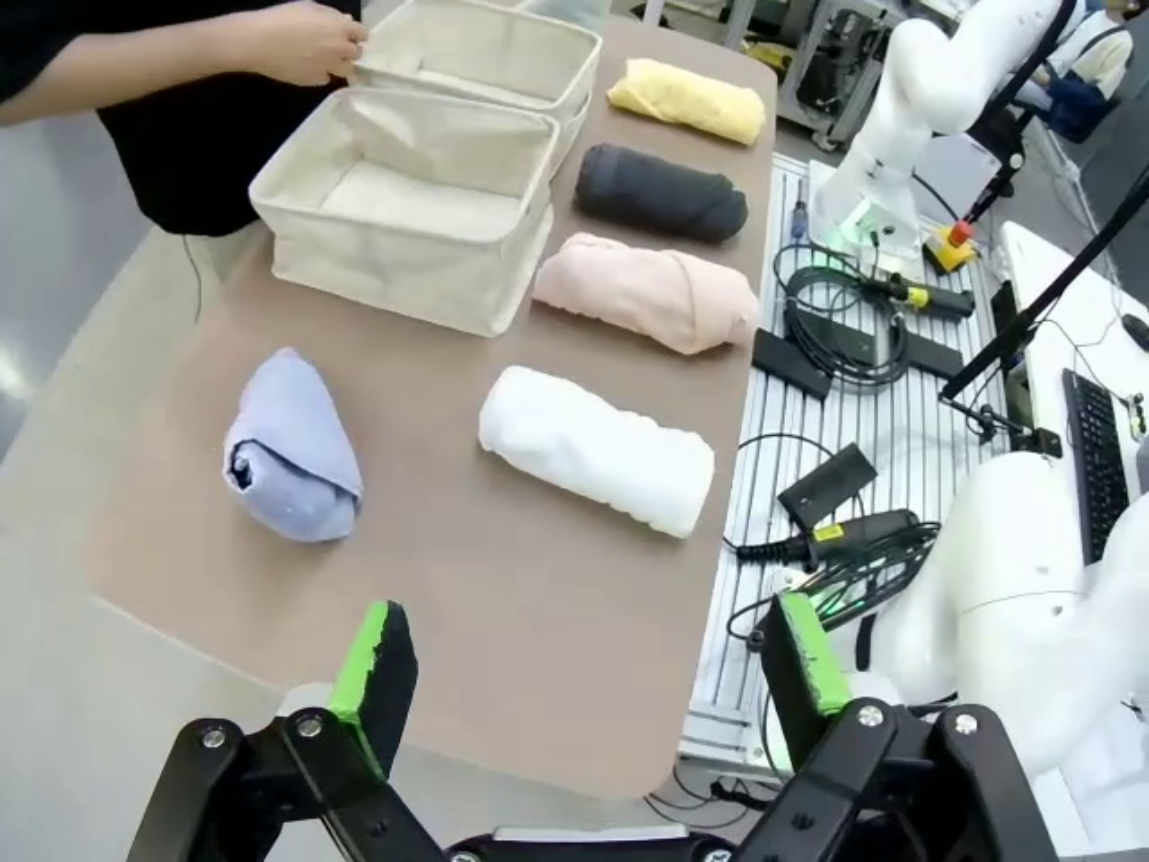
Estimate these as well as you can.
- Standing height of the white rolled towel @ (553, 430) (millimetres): 80
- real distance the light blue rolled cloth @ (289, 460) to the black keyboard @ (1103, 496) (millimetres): 1132
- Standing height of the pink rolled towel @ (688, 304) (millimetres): 89
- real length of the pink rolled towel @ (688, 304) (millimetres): 229
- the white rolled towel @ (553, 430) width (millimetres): 80
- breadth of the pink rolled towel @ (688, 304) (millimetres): 87
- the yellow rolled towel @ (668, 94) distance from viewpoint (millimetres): 843
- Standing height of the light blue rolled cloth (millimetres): 185
